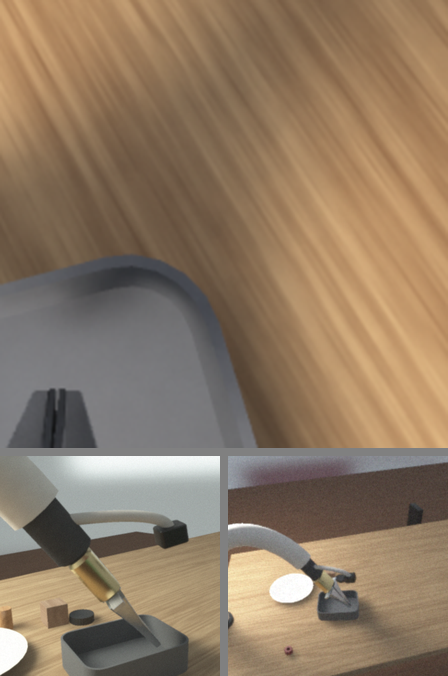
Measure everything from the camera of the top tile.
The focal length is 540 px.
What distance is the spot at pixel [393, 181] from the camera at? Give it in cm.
roughly 19.0 cm
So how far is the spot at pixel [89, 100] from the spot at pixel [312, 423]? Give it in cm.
roughly 12.4 cm
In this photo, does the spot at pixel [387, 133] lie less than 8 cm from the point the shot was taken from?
no
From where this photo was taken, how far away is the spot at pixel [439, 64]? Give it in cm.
roughly 20.2 cm
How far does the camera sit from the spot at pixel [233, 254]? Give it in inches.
roughly 6.9 in
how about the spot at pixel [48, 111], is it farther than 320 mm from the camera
no
